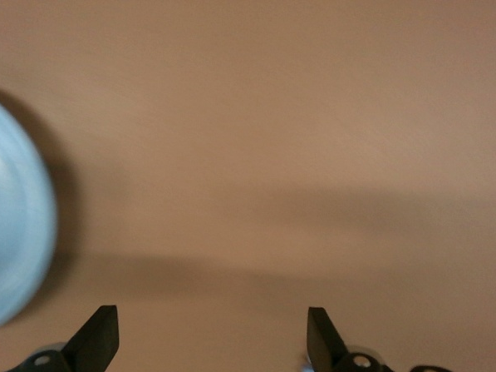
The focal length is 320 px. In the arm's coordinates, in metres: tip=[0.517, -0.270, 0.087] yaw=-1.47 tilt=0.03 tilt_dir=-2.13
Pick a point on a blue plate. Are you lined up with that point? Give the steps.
Blue plate: pixel (9, 199)
Going straight down, the gripper lands at: (216, 268)
Offset right in the image ≈ -0.157 m
Offset up in the image ≈ 0.059 m
Image right, in the arm's axes = (cos(yaw), sin(yaw)) = (cos(-1.47), sin(-1.47)) = (0.101, -0.995)
Image up, in the arm's axes = (-sin(yaw), cos(yaw)) = (0.995, 0.101)
Move = offset right × image right + offset up × image up = -0.157 × (0.101, -0.995) + 0.059 × (0.995, 0.101) = (0.043, 0.162) m
Goal = tip + move = (0.517, -0.270) + (0.043, 0.162) = (0.560, -0.108) m
Length of the move = √(0.043² + 0.162²) = 0.168 m
Lined up (within 0.02 m)? 0.168 ≥ 0.02, so no
